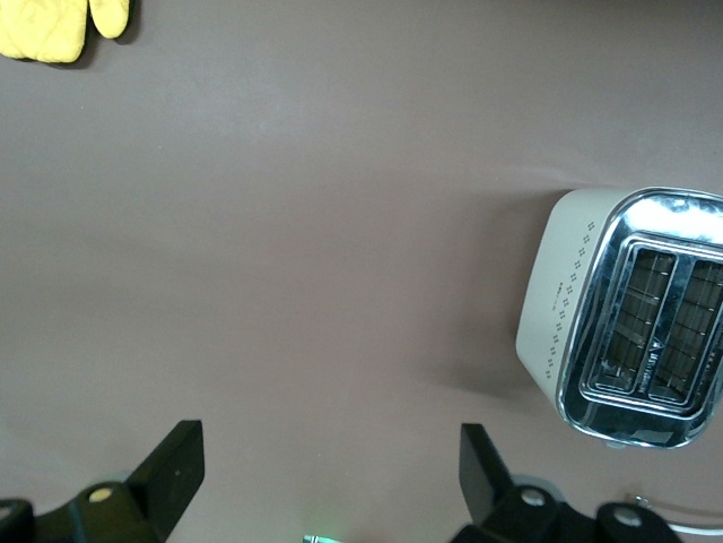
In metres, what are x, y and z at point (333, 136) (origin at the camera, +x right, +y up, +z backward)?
(-0.040, 0.177, -0.565)

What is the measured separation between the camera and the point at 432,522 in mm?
660

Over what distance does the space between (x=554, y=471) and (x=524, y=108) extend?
1.660 ft

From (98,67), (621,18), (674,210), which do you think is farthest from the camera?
(98,67)

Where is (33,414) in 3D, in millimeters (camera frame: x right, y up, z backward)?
(-517, -220, -676)

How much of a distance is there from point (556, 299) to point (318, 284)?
0.992 feet

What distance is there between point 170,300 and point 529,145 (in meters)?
0.531

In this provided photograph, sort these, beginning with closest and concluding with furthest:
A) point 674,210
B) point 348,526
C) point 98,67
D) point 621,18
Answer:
1. point 674,210
2. point 621,18
3. point 98,67
4. point 348,526

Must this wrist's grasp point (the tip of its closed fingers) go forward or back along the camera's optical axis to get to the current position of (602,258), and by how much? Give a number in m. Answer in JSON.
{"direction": "forward", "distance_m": 0.232}

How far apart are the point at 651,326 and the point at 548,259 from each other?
0.443ft

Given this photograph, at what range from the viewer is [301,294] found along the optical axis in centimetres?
60.8

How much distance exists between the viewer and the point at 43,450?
0.687 metres

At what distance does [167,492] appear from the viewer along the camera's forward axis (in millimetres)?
123

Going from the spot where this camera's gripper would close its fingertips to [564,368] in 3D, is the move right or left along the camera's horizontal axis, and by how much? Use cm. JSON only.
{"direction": "right", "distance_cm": 20.5}

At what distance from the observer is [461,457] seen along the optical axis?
14.7 cm

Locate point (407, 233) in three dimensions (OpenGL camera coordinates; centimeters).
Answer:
(5.7, 5.3, -58.1)

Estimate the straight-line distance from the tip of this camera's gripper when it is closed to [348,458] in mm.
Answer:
532

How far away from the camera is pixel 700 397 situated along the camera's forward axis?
0.414 m

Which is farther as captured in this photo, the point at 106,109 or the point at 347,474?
the point at 347,474

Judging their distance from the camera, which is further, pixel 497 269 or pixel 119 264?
pixel 119 264

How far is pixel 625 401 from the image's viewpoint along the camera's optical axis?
0.418 m

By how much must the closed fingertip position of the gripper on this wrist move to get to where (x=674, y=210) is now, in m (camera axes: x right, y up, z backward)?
(0.284, 0.115, -0.218)

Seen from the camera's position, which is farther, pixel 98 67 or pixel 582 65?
pixel 98 67

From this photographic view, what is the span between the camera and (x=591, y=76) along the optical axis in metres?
0.529

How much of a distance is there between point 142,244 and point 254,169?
195mm

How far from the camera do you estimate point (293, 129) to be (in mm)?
567

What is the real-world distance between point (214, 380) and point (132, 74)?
0.434 m
